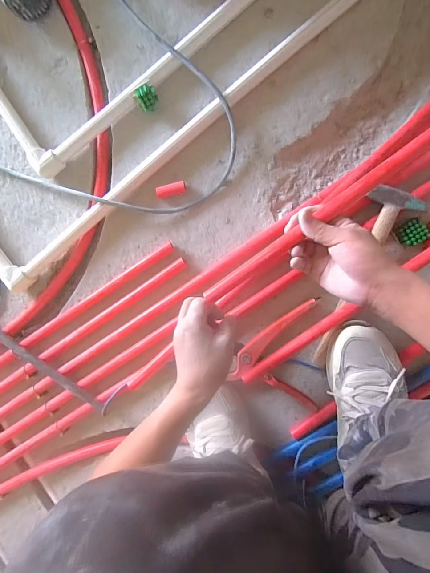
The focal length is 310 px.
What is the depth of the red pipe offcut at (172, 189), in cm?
54.5
